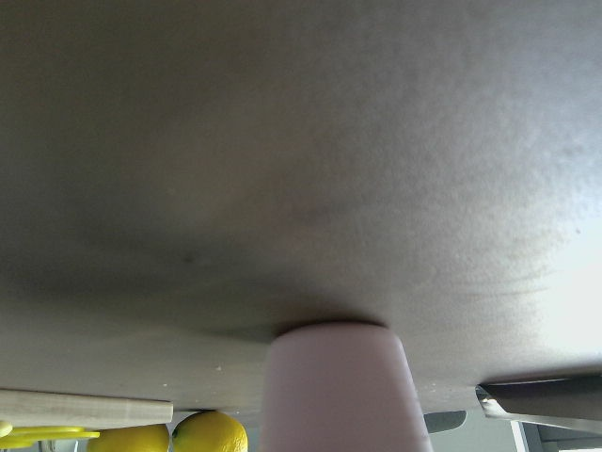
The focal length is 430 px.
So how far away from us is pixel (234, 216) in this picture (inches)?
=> Around 3.5in.
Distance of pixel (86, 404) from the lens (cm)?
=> Around 31.6cm.
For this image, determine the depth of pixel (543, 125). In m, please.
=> Around 0.069m.
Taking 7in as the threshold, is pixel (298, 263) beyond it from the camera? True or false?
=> False.
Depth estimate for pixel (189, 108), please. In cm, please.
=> Around 6.1cm.
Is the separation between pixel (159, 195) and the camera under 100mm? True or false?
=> True.
